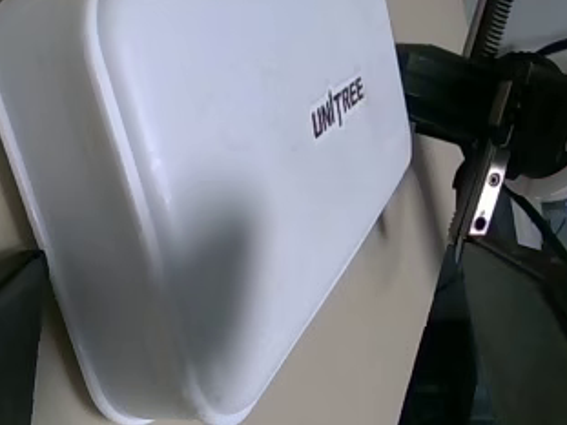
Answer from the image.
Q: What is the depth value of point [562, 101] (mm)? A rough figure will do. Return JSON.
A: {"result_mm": 329}
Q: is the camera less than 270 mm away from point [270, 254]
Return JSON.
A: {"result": true}
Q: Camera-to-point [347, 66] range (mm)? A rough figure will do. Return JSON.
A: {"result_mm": 231}
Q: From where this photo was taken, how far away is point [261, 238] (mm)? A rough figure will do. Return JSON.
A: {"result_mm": 157}
